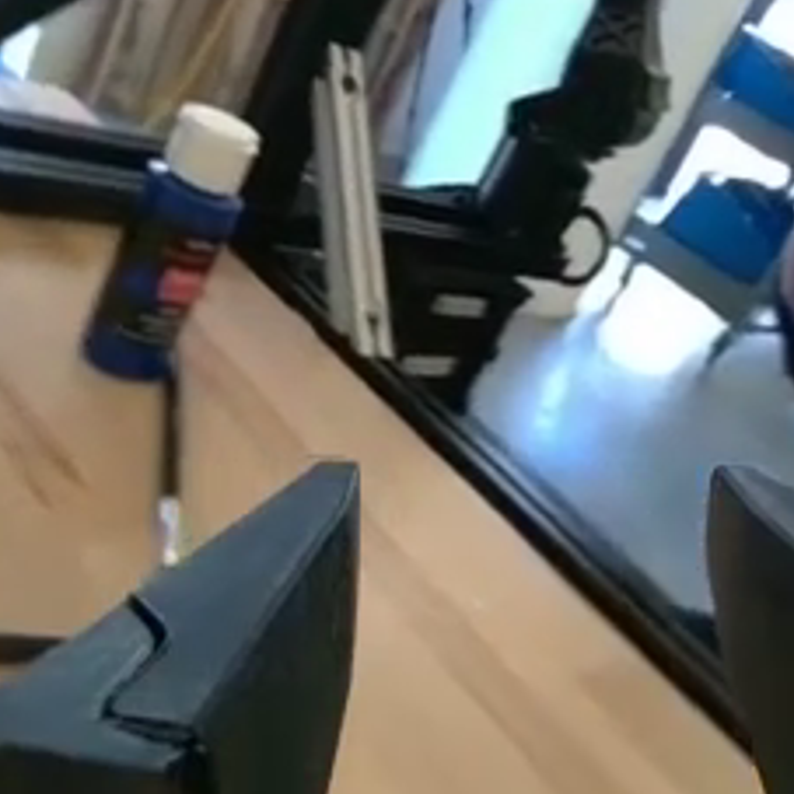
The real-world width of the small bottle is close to 3.2 cm.
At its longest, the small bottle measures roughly 10.1 cm.
